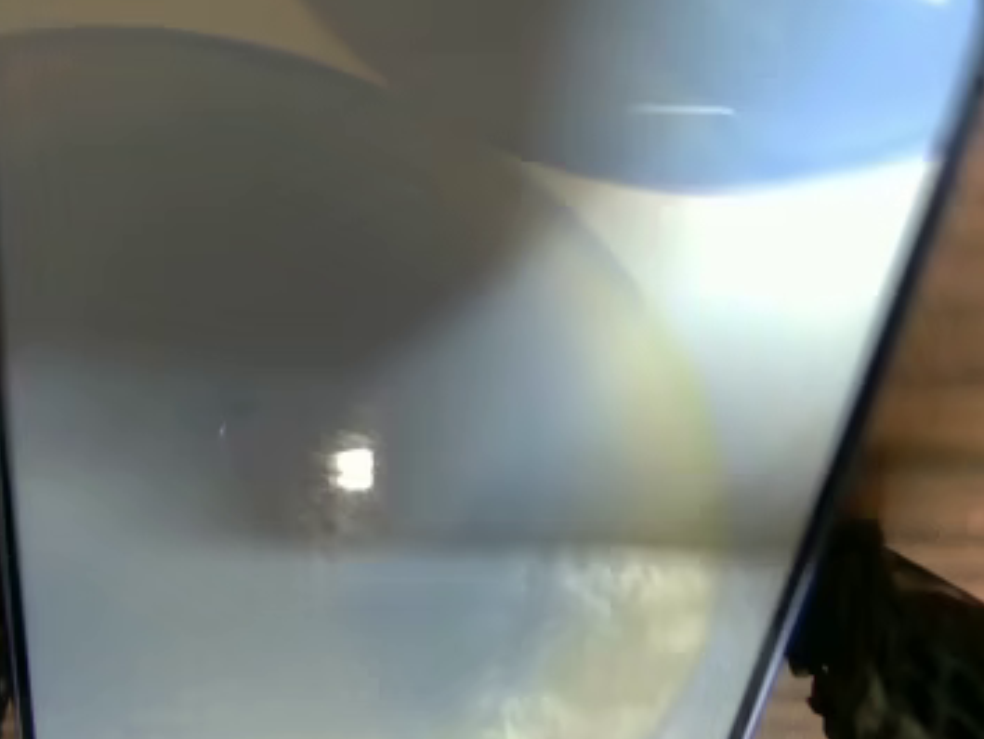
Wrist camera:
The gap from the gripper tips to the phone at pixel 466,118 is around 5.3 cm.
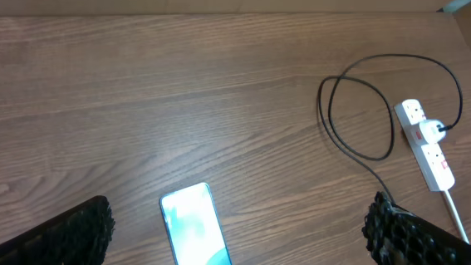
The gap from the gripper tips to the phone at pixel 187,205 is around 34.1 cm.
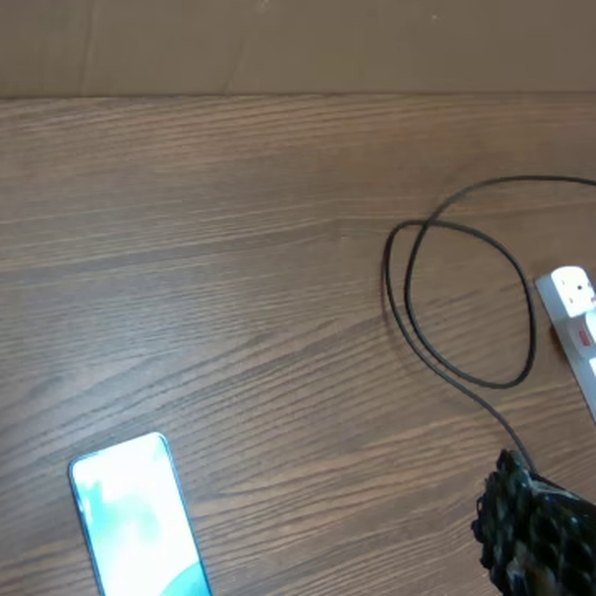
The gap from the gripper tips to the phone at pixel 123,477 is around 34.1 cm.
